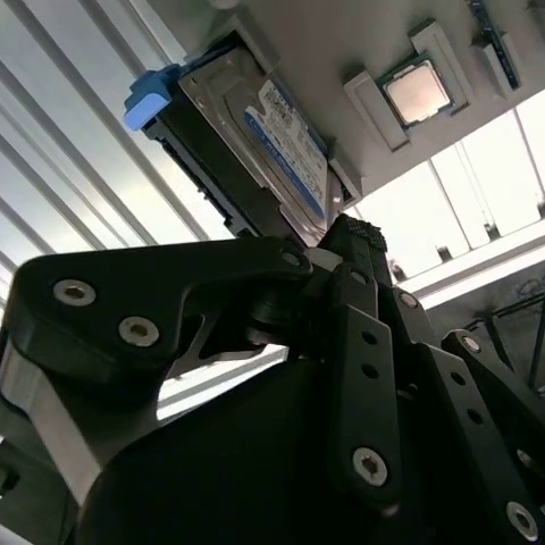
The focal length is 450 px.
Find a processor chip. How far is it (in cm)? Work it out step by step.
Position in the image: (416, 93)
Endpoints: (404, 69), (428, 116)
Apparent span = √((428 − 404)² + (116 − 69)²) = 53 px
Physical span ≈ 3.2 cm
Depth = focal length × physical span / apparent span = 450 × 3.2 / 53 = 27.2 cm
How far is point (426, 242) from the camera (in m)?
0.35
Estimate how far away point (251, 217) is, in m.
0.17
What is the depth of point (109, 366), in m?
0.07
